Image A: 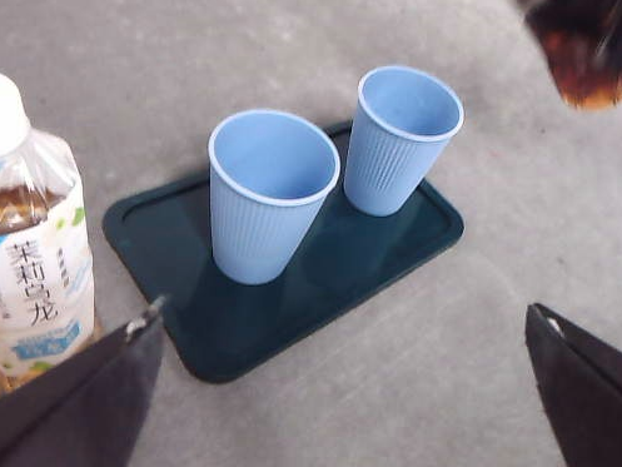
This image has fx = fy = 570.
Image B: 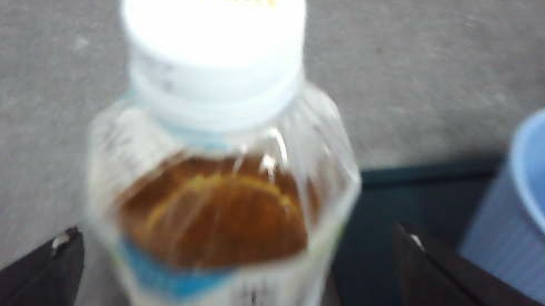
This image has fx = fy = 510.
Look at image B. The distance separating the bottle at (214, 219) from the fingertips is 0.020 m.
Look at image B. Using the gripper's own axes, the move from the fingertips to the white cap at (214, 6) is 0.006 m left, 0.057 m up and 0.010 m back.
